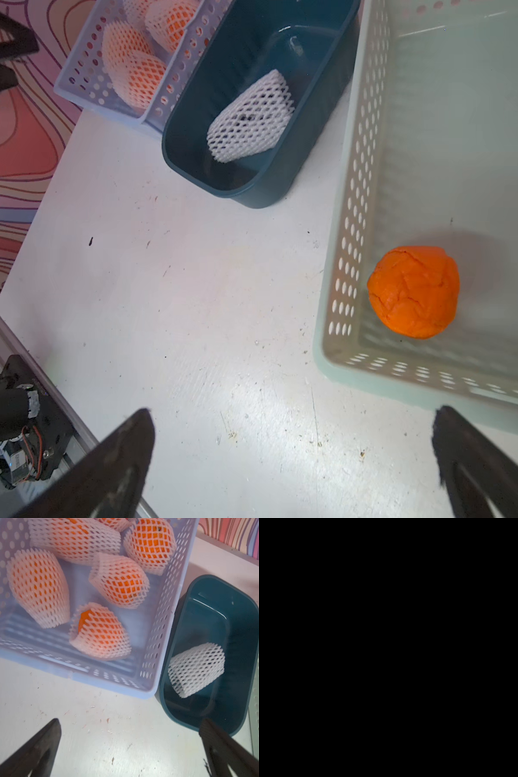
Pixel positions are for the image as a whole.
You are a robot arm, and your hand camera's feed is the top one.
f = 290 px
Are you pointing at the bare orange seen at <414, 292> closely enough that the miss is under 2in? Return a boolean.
false
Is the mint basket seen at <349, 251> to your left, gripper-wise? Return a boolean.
false
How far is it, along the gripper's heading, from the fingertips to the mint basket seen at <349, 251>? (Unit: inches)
5.9in.
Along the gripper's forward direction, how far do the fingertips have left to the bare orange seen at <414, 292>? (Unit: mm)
Roughly 109mm ahead of the tips.
